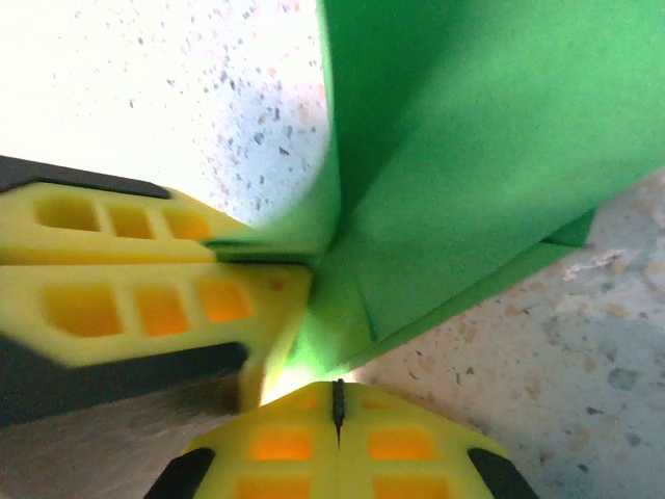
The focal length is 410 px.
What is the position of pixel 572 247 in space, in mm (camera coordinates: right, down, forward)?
(36, -1, 62)

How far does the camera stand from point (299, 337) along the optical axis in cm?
10.5

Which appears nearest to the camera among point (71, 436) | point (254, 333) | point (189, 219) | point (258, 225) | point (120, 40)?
point (71, 436)

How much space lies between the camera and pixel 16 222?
0.212ft

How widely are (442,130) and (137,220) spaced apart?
63 mm

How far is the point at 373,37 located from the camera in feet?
0.27

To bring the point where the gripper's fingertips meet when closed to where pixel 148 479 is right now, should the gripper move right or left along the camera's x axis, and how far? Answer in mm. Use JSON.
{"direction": "left", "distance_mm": 33}

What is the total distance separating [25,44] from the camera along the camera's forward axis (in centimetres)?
31.3

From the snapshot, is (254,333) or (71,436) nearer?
(71,436)

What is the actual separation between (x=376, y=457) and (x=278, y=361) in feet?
0.09

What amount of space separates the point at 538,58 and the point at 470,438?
2.33 inches

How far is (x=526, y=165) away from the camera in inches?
2.46

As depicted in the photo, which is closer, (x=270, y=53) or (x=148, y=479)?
(x=148, y=479)

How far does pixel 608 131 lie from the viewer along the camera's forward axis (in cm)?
5.5

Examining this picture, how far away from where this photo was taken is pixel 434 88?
0.236 feet

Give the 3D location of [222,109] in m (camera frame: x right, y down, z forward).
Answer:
(-0.035, -0.045, 0.126)

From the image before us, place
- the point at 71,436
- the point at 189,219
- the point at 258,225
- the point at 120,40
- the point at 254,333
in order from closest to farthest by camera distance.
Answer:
the point at 71,436, the point at 254,333, the point at 189,219, the point at 258,225, the point at 120,40

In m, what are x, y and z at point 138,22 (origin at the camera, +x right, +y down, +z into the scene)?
(-0.079, -0.094, 0.163)

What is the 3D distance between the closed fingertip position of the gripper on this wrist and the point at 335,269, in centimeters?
3.1

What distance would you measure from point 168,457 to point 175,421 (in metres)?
0.01

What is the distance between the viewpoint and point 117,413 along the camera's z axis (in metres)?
0.05

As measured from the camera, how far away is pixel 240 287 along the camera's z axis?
8.0cm

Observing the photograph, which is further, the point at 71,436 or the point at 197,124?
the point at 197,124

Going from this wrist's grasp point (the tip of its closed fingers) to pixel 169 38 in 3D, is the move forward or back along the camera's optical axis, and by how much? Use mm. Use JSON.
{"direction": "forward", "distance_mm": 53}

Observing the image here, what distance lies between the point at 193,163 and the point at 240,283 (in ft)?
0.26

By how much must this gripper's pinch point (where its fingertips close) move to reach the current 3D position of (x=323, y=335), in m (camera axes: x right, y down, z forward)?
(-0.004, -0.015, 0.005)

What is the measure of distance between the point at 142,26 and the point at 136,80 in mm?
21
